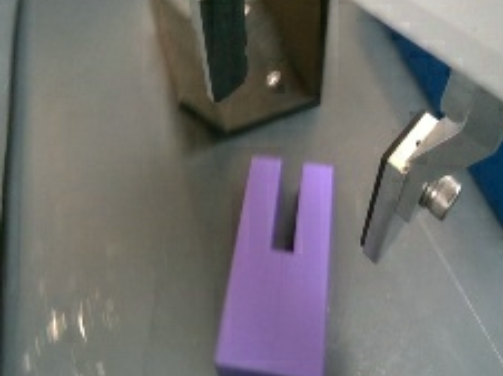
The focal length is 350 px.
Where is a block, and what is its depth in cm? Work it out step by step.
Pixel: (274, 317)
Edge pixels: (231, 268), (328, 281)
Size in pixels = √((328 - 231)² + (281 - 268)²) = 98 px
Actual size ≈ 5.2 cm
Distance = focal length · actual size / size in pixels = 350 · 5.2 / 98 = 18.6 cm
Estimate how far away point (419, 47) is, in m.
0.273
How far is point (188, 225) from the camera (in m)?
0.223
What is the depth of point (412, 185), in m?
0.111
